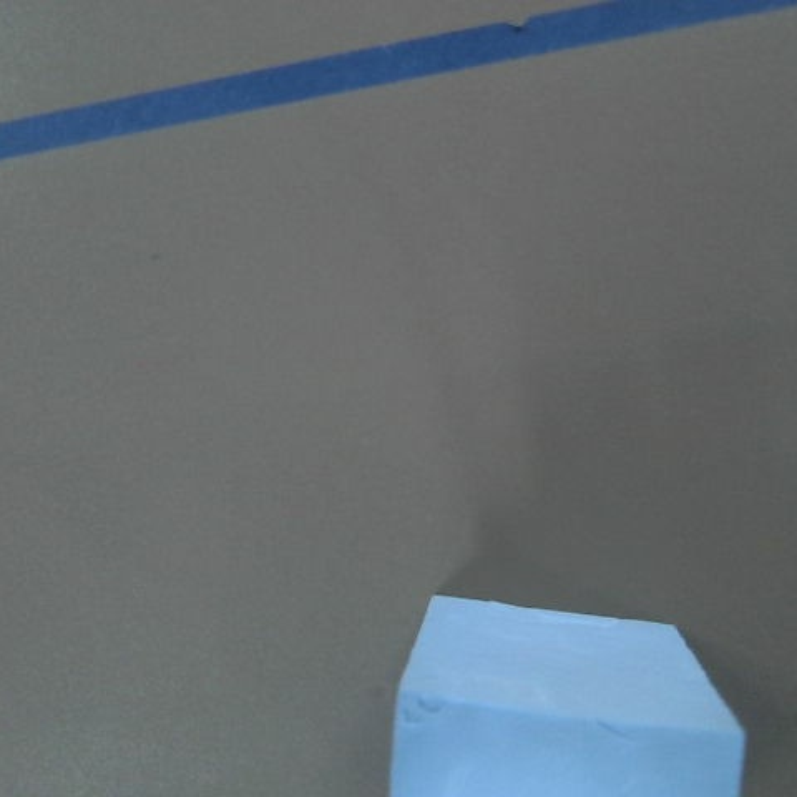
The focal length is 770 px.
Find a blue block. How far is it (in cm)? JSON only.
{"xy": [522, 701], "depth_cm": 13.7}
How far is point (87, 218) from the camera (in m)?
0.210
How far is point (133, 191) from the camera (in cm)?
20.8
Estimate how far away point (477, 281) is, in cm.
20.1
